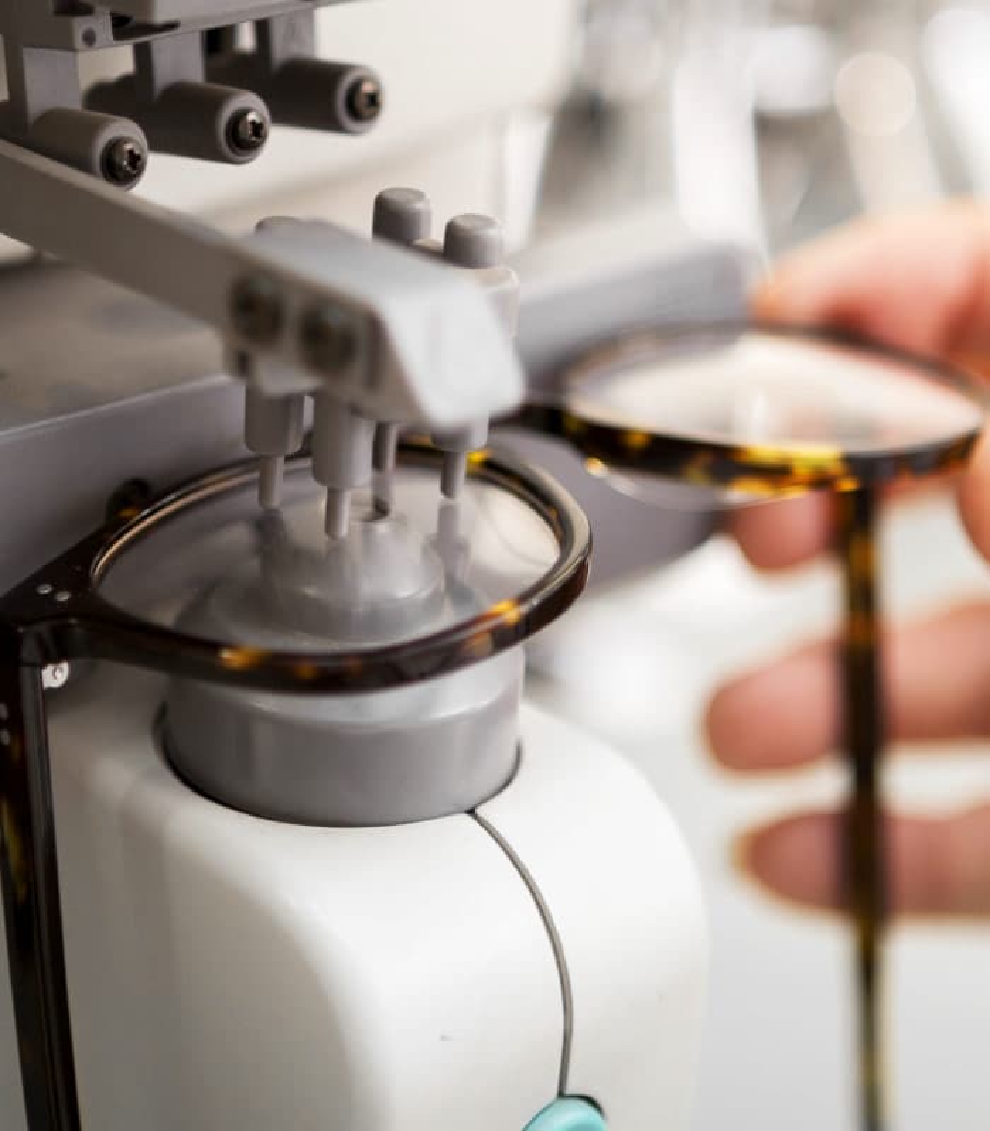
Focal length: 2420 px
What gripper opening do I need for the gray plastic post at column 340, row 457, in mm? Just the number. 6
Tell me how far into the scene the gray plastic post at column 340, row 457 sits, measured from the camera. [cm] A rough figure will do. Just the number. 25
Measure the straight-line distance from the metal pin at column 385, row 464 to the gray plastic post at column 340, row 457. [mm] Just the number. 20
